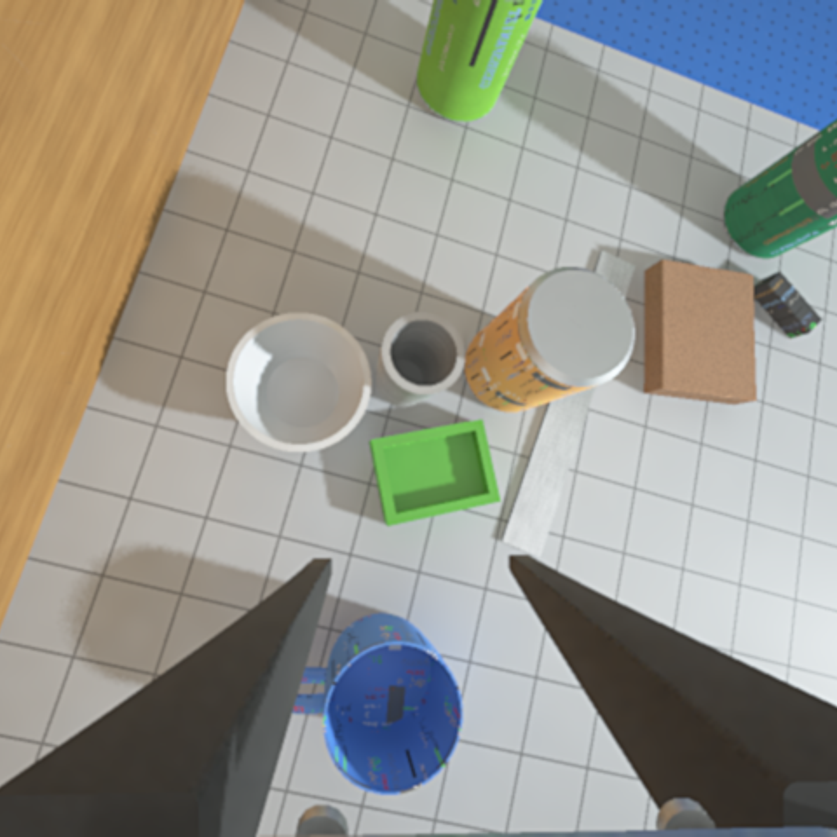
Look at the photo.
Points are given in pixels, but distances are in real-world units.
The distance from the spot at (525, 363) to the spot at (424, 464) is 115 millimeters.
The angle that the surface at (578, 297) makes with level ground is 0°.
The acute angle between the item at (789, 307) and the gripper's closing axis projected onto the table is 50°.
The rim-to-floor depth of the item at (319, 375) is 39 millimeters.
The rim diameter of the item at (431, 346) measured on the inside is 43 millimeters.
